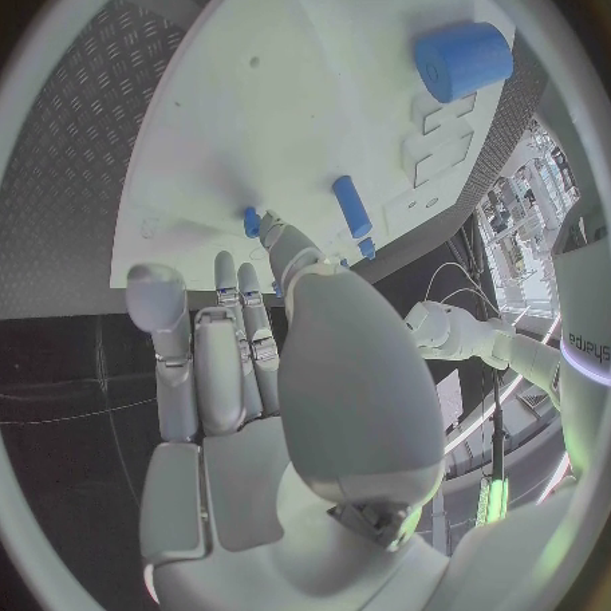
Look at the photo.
Of the pair the surface at (430, 168) and the surface at (401, 125), the one farther out is the surface at (430, 168).
Measured point to point, the small blue peg at (255, 221) and the surface at (252, 122) are 6 cm apart.
In this image, the depth of the surface at (185, 182) is roughly 9 cm.
The 3D distance between the surface at (194, 243) and the surface at (449, 208) comes to 45 cm.
For the surface at (252, 122) versus the small blue peg at (255, 221), closer to the camera is the surface at (252, 122).
Comparing the surface at (194, 243) with the surface at (449, 208), the object at greater depth is the surface at (449, 208).
The estimated depth of the surface at (387, 162) from the camera is 14 cm.
Measured in 3D, the distance from the surface at (430, 168) to the surface at (387, 162) is 4 cm.
